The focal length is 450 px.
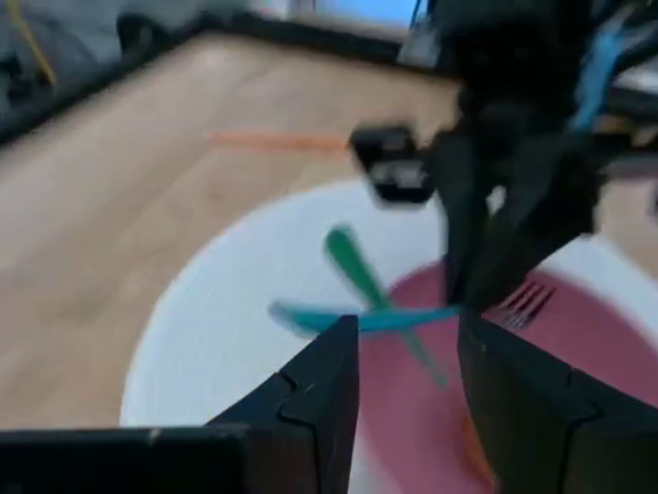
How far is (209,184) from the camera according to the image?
395mm

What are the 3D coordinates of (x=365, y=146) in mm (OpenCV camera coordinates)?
(21, -57, 251)

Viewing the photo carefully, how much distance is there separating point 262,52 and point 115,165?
0.295 metres

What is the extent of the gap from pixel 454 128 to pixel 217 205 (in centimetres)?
22.0

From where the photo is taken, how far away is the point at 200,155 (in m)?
0.426

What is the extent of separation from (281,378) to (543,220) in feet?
0.494

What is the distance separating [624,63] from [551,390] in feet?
1.942

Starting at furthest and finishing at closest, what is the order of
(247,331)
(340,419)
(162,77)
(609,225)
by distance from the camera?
(162,77) > (609,225) > (247,331) > (340,419)

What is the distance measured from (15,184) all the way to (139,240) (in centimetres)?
13.3

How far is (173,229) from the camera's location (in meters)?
0.351

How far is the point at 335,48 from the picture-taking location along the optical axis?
0.612 m

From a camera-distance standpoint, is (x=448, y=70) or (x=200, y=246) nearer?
(x=200, y=246)

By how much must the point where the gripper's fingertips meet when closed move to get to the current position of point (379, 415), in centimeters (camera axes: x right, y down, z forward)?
(0.2, 5.1, 7.7)

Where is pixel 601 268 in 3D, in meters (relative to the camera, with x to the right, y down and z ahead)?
(0.213, 0.017, 0.330)

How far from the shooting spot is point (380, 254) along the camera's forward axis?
336 millimetres

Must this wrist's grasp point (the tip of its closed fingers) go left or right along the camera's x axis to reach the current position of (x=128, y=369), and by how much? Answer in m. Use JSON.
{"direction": "left", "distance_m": 0.134}

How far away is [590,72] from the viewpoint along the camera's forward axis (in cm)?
20.5

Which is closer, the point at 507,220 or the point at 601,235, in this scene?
the point at 507,220

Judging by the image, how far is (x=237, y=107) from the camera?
49.6cm

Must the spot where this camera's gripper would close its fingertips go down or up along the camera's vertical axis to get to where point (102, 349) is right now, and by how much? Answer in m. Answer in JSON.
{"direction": "down", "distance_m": 0.041}

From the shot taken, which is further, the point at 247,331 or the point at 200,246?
the point at 200,246

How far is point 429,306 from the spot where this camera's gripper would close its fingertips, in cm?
12.6

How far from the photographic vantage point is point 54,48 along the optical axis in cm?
145.2

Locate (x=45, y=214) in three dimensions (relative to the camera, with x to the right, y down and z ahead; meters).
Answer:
(-0.217, -0.025, 0.359)

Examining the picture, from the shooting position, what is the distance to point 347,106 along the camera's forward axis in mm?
512

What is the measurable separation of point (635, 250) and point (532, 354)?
0.351 metres

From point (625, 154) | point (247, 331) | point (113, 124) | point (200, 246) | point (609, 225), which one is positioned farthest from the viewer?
point (113, 124)
